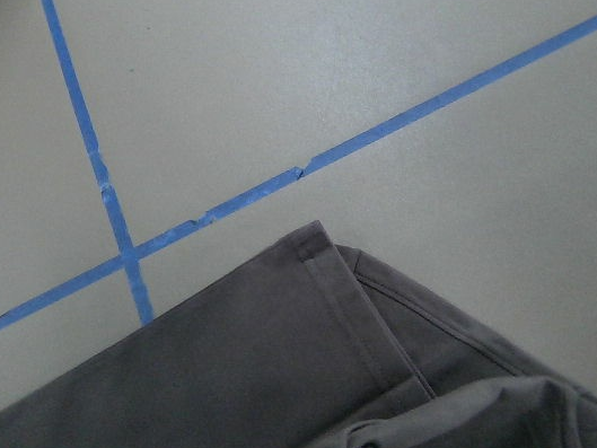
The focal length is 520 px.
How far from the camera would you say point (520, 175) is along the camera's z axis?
31.9 centimetres

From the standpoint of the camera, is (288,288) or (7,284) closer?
(288,288)

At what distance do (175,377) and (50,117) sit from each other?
0.775 feet

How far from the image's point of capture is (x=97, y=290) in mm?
344

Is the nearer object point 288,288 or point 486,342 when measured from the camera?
point 486,342

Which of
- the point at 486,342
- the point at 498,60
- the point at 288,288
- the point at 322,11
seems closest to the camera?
the point at 486,342

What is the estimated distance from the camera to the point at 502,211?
1.024 ft

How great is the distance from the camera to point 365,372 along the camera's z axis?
0.29m

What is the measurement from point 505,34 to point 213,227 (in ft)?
0.79

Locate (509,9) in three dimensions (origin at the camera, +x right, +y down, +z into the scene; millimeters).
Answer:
(150, -153, 367)

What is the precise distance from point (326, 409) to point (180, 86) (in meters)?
0.26

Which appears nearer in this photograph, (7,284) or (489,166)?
(489,166)

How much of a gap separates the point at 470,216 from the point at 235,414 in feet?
0.59

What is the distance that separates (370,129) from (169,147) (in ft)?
0.47

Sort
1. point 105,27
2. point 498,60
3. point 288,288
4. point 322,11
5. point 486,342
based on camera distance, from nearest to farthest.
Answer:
1. point 486,342
2. point 288,288
3. point 498,60
4. point 322,11
5. point 105,27

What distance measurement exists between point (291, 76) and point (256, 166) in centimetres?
7.7

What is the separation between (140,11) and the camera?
0.44 meters

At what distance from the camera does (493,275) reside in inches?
11.74

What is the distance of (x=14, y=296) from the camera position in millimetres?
354

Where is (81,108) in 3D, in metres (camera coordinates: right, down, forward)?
(-0.170, -0.091, 0.408)

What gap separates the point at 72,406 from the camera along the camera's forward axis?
316 millimetres

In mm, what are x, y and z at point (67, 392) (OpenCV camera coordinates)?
(-141, 102, 320)

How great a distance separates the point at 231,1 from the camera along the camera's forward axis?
42.3 cm
